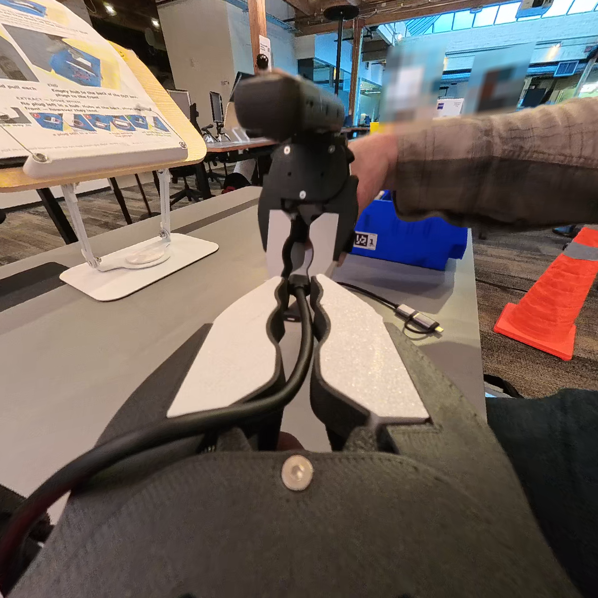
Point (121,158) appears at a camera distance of 33.9 cm.
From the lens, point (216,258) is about 46.8 cm away.
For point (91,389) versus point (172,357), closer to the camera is point (172,357).
